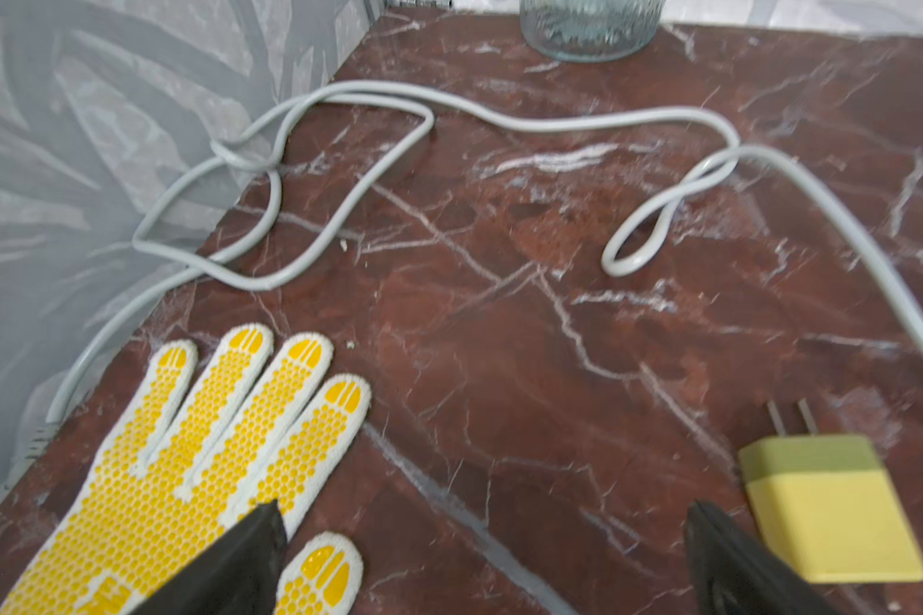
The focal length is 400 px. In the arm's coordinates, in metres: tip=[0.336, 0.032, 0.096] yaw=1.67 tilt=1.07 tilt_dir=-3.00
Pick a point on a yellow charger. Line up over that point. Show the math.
Yellow charger: pixel (830, 515)
Spot straight below the gripper: (498, 551)
Error right in the picture ≈ 0.119 m
Error up in the picture ≈ 0.007 m
Picture right, in the arm's axes = (cos(yaw), sin(yaw)) = (cos(1.67), sin(1.67)) = (-0.099, 0.995)
Picture up, in the arm's axes = (-sin(yaw), cos(yaw)) = (-0.995, -0.099)
Move = error right × picture right + error up × picture up = 0.119 × (-0.099, 0.995) + 0.007 × (-0.995, -0.099) = (-0.019, 0.118) m
Goal = tip + move = (0.336, 0.032) + (-0.019, 0.118) = (0.317, 0.150) m
Length of the move = √((-0.019)² + 0.118²) = 0.120 m
Lined up before moving (within 0.02 m)? 0.120 ≥ 0.02, so no
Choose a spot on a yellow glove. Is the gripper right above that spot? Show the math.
Yellow glove: pixel (173, 478)
Spot straight below the gripper: (498, 551)
Error right in the picture ≈ -0.150 m
Error up in the picture ≈ 0.027 m
Picture right, in the arm's axes = (cos(yaw), sin(yaw)) = (cos(1.67), sin(1.67)) = (-0.099, 0.995)
Picture up, in the arm's axes = (-sin(yaw), cos(yaw)) = (-0.995, -0.099)
Move = error right × picture right + error up × picture up = -0.150 × (-0.099, 0.995) + 0.027 × (-0.995, -0.099) = (-0.012, -0.152) m
Goal = tip + move = (0.336, 0.032) + (-0.012, -0.152) = (0.324, -0.120) m
Length of the move = √((-0.012)² + (-0.152)²) = 0.152 m
Lined up (within 0.02 m)? 0.152 ≥ 0.02, so no
